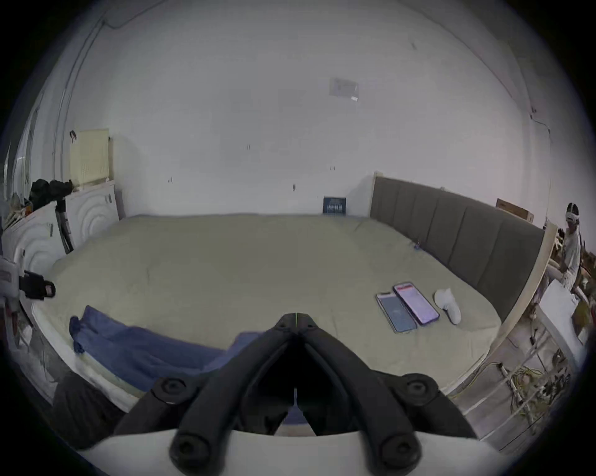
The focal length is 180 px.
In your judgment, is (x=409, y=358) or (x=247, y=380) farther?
(x=409, y=358)

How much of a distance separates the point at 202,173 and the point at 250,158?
1.226ft

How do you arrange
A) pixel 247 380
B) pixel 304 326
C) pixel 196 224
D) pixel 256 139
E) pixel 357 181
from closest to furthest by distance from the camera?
pixel 247 380
pixel 304 326
pixel 196 224
pixel 256 139
pixel 357 181

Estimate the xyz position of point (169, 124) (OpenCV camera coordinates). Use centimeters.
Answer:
(-97.4, -86.5, 91.5)

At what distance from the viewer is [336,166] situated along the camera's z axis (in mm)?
1191

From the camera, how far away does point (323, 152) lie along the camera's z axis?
3.768 feet

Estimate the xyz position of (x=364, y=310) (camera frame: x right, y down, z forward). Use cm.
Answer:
(17.1, 18.7, 40.9)

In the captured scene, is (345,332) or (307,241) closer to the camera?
(345,332)

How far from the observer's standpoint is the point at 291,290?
476 mm

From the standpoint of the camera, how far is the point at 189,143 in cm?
100.6

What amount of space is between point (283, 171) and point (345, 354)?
123.0 centimetres

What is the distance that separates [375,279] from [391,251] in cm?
22.4

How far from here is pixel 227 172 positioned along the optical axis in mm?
1129

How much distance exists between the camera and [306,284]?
1.648 ft

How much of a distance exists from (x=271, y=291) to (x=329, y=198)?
97.3 centimetres

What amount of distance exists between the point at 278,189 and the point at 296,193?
0.132m

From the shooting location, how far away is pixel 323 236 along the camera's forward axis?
33.22 inches

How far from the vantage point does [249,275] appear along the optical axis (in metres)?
0.526

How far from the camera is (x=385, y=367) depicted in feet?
0.849

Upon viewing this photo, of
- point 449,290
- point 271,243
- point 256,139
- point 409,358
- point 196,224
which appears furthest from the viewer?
point 256,139

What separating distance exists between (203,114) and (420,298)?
157.1 centimetres

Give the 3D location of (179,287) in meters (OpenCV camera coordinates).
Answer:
(-0.348, 0.143, 0.429)

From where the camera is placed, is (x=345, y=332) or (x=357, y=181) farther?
(x=357, y=181)
